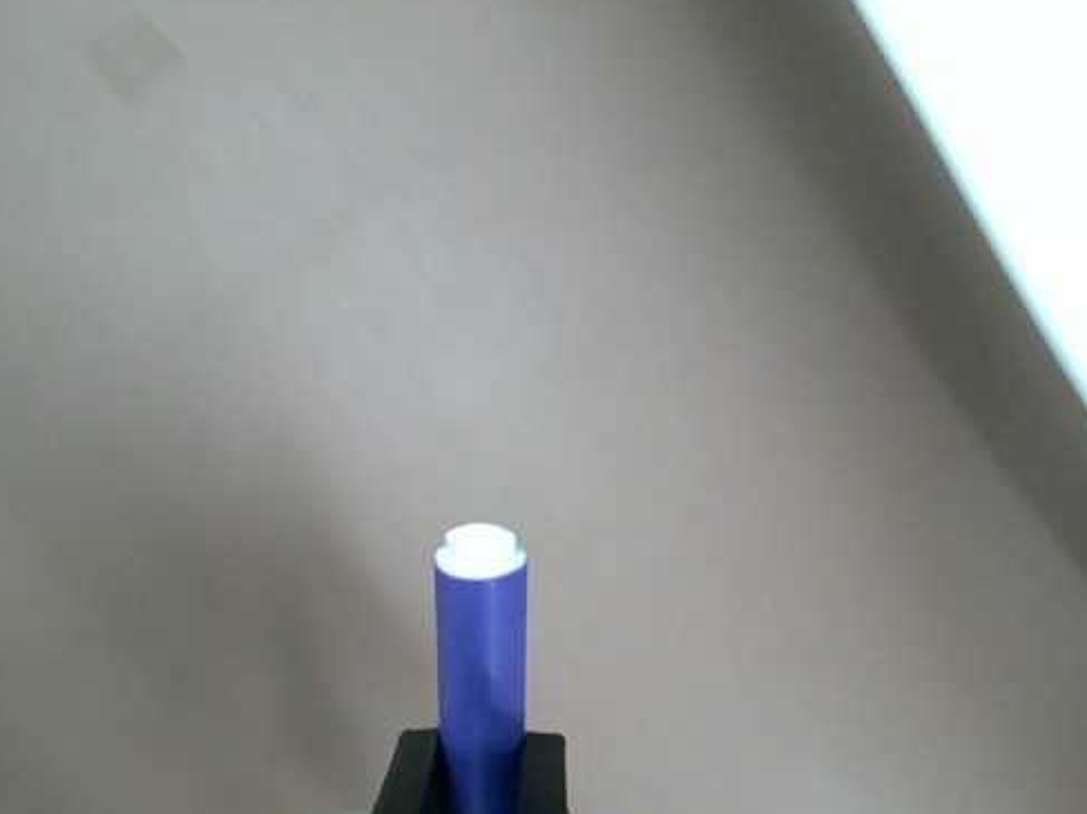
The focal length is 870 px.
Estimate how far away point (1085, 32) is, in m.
0.416
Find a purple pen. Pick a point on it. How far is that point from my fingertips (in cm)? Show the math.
Where the fingertips would meet: at (479, 786), depth ≈ 16.4 cm
Purple pen: at (478, 560), depth ≈ 14.5 cm
Ahead = object depth - fingertip depth = 14.5 - 16.4 = -1.9 cm
Right of the fingertips ≈ 0.1 cm
Down from the fingertips ≈ -4.5 cm
Straight-line distance = √(ahead² + right² + down²) = √((-1.9)² + 0.1² + (-4.5)²) = 4.9 cm
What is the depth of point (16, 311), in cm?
33.0
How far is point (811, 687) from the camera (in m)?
0.411
